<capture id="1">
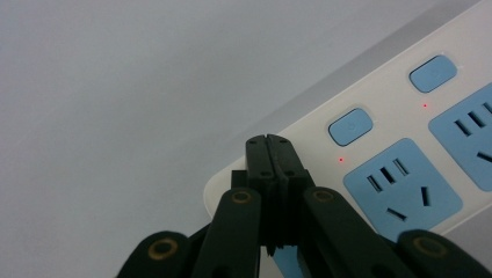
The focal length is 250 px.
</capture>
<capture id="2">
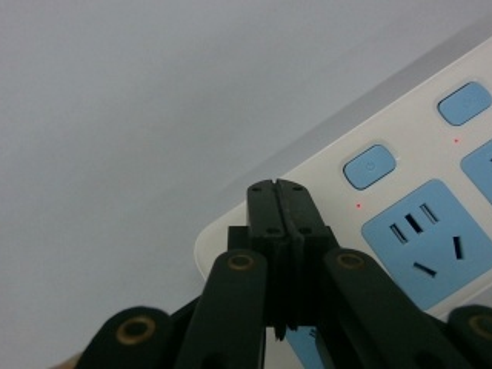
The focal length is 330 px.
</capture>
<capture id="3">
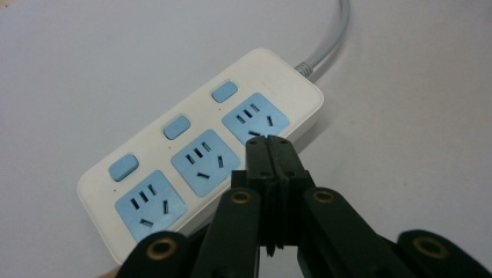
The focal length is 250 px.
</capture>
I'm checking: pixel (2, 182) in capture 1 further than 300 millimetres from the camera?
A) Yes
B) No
B)
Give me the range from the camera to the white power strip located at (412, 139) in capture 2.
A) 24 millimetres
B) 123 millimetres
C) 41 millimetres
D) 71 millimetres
B)
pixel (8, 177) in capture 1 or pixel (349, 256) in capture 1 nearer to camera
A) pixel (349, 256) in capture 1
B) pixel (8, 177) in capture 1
A)
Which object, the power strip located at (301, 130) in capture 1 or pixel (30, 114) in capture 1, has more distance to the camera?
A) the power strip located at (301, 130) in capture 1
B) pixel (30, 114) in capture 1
B)
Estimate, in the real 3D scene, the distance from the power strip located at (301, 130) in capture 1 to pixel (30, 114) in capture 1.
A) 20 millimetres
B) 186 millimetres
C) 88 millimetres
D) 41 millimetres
B)
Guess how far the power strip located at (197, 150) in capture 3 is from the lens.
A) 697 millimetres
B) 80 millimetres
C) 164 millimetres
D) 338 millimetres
C)
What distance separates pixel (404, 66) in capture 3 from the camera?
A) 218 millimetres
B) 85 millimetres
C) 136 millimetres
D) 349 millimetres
A)
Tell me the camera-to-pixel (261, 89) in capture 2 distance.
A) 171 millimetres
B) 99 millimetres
A)
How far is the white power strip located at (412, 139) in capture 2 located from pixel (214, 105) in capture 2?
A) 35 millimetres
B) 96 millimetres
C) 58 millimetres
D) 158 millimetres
B)
